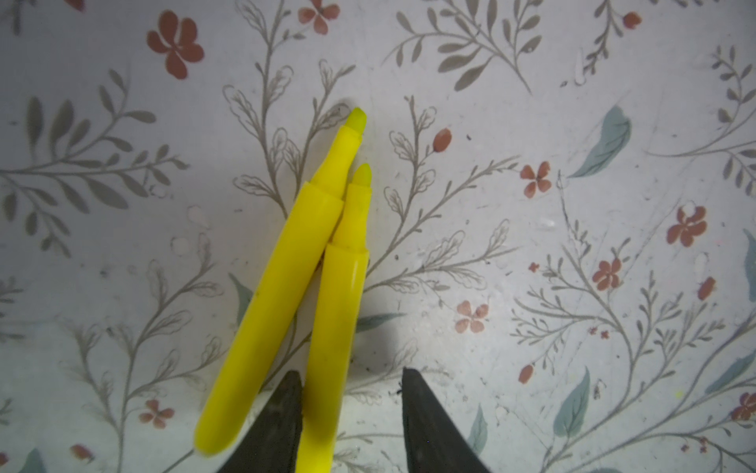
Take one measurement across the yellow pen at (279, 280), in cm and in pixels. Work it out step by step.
Actual size ≈ 1.4 cm
Edges: (263, 273), (304, 292)
Size in the image = sqrt((304 - 263)^2 + (292 - 273)^2) = 45 px
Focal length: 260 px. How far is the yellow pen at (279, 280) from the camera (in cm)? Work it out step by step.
Depth = focal length * actual size / size in the image = 260 * 1.4 / 45 = 8.1 cm
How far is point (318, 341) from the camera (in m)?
0.084
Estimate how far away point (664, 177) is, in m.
0.096
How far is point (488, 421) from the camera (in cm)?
7.3
